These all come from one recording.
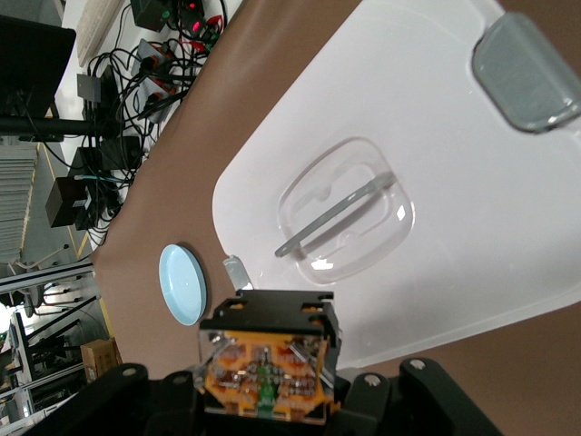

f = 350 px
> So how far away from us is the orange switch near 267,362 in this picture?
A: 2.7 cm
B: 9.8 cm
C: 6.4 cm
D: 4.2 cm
B
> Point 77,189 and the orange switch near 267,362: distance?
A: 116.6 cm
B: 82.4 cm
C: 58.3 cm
A
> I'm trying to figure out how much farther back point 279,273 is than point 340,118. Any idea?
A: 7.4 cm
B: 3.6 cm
A
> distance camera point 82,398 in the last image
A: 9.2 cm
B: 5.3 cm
A
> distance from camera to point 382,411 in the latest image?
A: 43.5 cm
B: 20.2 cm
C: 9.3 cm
C
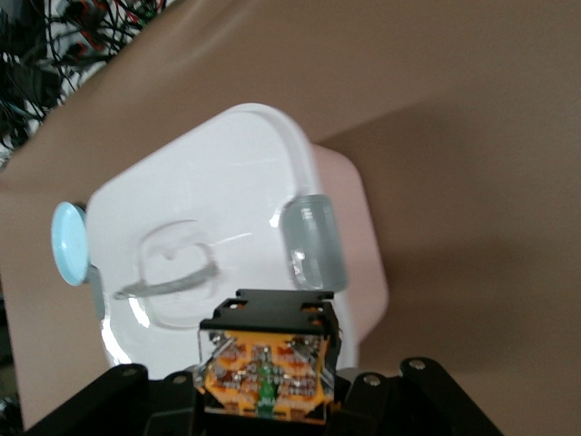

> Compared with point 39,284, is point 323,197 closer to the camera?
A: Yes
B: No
A
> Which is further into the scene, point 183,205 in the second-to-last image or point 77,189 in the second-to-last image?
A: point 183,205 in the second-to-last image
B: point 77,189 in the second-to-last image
B
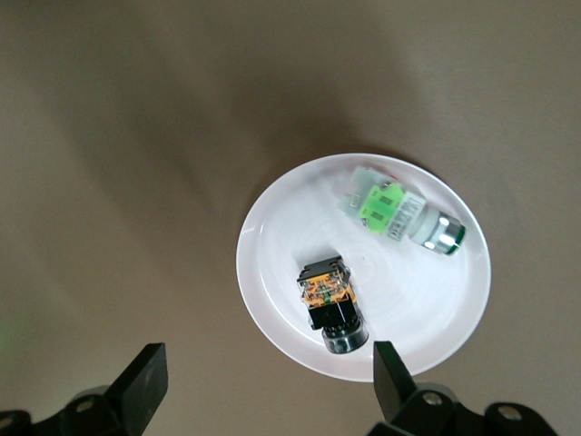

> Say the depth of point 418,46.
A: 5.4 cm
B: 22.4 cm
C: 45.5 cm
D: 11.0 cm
B
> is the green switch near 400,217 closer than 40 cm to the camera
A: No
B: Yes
B
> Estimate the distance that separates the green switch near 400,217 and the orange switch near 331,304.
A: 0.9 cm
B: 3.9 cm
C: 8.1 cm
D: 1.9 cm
C
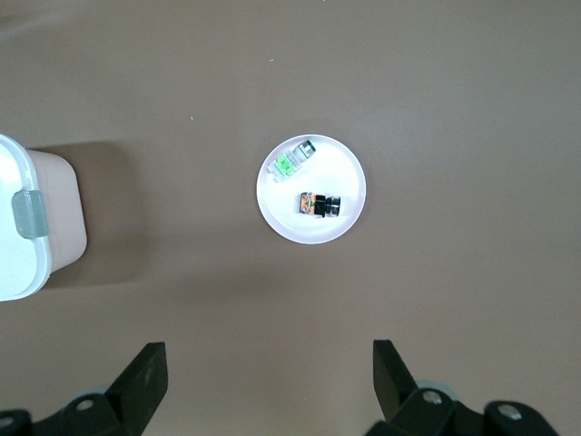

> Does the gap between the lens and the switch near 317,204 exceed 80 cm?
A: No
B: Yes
A
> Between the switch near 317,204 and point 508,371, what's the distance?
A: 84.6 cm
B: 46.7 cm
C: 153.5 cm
B
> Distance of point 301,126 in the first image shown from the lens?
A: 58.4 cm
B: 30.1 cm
B
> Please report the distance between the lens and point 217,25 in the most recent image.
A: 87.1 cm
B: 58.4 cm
B
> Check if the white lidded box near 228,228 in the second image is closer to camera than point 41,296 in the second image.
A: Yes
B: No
A
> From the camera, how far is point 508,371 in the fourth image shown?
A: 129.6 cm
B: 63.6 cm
B
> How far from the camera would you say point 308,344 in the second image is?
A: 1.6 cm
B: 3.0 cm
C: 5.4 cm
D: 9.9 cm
D
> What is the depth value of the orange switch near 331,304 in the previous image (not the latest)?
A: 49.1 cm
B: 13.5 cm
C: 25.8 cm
C
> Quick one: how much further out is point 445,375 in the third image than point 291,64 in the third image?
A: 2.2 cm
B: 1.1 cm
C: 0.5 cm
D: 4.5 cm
D
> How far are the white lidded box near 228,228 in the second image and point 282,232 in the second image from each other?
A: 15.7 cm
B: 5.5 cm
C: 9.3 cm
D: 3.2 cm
B
